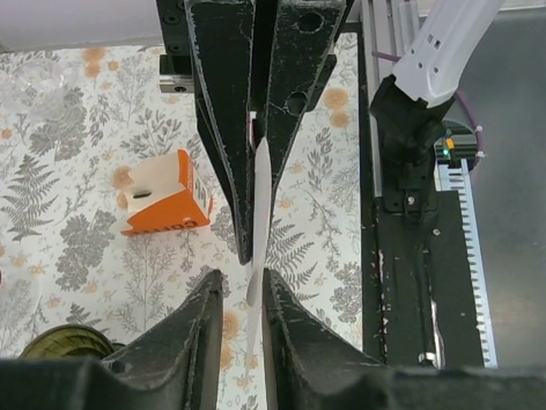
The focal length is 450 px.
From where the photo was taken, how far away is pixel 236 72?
16.1cm

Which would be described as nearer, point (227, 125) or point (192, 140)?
point (227, 125)

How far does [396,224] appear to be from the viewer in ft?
2.050

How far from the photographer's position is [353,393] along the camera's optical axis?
3.7 centimetres

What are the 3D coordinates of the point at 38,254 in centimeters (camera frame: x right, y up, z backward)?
(-35.5, -7.4, -66.2)

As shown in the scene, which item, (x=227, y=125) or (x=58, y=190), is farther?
(x=58, y=190)

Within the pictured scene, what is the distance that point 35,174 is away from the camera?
724mm

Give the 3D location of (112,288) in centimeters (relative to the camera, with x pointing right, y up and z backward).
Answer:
(-22.8, -12.0, -62.9)

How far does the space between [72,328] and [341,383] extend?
16.40 inches

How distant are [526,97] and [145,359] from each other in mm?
754

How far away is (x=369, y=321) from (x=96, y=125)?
21.07 inches

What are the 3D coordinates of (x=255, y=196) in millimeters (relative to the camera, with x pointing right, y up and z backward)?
(-8, 4, -193)

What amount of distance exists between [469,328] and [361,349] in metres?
0.132

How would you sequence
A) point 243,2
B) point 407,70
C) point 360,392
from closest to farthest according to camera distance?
1. point 360,392
2. point 243,2
3. point 407,70

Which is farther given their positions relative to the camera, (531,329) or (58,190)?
(58,190)

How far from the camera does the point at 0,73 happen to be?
0.829 meters

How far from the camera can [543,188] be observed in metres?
0.629

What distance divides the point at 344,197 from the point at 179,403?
615 mm

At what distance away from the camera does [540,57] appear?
71.9cm

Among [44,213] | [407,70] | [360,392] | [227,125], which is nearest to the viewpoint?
[360,392]

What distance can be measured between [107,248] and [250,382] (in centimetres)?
28.6

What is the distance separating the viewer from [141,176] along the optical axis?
0.610 metres

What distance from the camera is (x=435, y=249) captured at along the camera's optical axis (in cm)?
60.5
